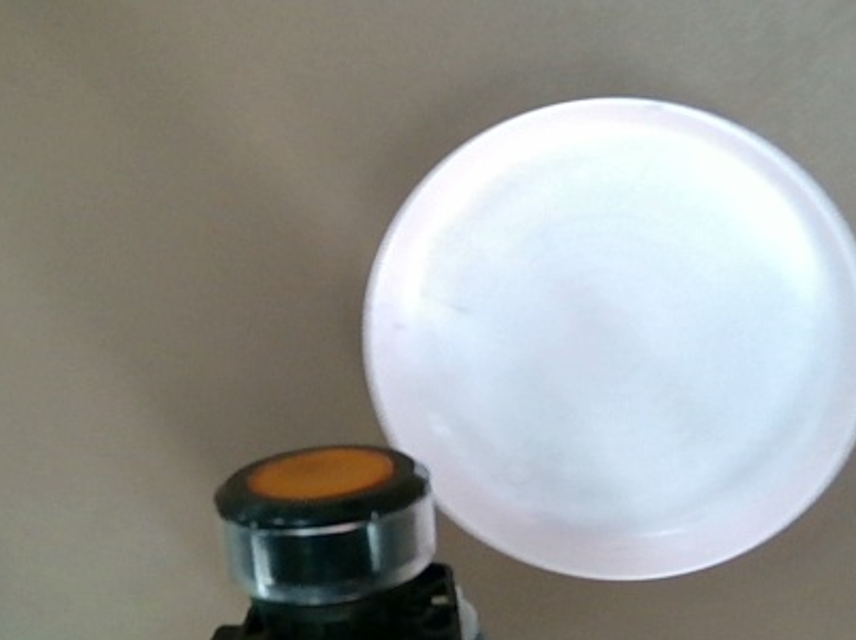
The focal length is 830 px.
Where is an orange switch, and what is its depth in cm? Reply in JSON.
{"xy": [327, 547], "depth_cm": 12.5}
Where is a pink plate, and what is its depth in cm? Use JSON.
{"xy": [628, 333], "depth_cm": 31.6}
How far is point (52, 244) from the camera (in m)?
0.399
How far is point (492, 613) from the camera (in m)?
0.376
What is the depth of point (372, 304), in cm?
33.6
